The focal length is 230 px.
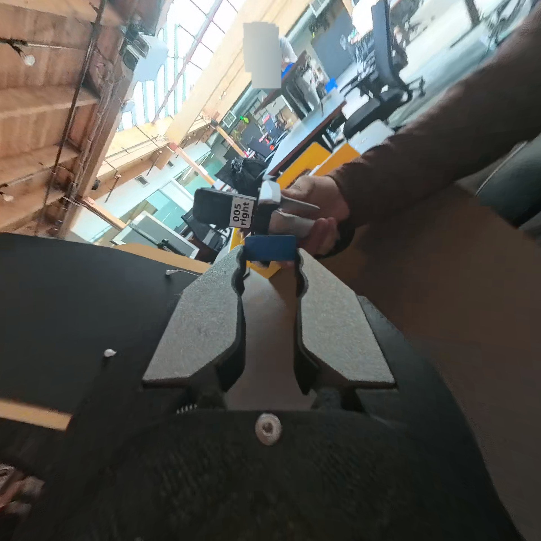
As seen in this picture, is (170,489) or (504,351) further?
(504,351)

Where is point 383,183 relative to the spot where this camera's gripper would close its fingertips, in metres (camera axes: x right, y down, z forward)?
(0.139, -0.092, 0.125)

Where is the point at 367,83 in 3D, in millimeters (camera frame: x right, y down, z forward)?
(746, -1431, 1740)

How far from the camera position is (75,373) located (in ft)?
0.99

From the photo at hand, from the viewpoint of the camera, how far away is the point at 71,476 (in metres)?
0.05

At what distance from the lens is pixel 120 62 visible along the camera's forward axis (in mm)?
3398

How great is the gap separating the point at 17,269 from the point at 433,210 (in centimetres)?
66.7

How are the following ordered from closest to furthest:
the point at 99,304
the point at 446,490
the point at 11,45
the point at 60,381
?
the point at 446,490 < the point at 60,381 < the point at 99,304 < the point at 11,45

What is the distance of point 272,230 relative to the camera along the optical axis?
0.26 metres

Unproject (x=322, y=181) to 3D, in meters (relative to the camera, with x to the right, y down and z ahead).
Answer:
(0.062, -0.107, 0.272)

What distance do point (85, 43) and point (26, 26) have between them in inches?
35.03

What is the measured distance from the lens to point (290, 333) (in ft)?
1.05

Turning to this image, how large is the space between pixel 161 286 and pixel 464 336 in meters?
0.45

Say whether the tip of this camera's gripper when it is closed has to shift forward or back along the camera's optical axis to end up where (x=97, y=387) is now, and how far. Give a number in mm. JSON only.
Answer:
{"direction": "back", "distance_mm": 91}

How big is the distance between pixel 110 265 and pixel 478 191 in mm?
634

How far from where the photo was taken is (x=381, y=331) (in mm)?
78

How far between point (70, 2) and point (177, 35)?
9.331ft

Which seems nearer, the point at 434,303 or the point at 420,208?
the point at 434,303

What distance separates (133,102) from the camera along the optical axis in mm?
4189

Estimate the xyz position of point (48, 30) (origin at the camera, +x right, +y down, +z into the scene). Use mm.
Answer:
(-2641, -2866, 2705)

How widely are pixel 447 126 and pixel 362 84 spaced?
2035 mm

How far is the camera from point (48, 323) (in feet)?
1.11

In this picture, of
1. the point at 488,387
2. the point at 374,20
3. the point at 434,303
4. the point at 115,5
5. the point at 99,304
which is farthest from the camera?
the point at 115,5

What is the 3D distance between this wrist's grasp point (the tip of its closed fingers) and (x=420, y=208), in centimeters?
24.9

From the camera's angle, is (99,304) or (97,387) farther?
(99,304)

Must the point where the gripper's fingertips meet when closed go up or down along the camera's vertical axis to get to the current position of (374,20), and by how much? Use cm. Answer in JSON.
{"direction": "up", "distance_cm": 184.5}

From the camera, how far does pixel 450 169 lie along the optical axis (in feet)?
0.88
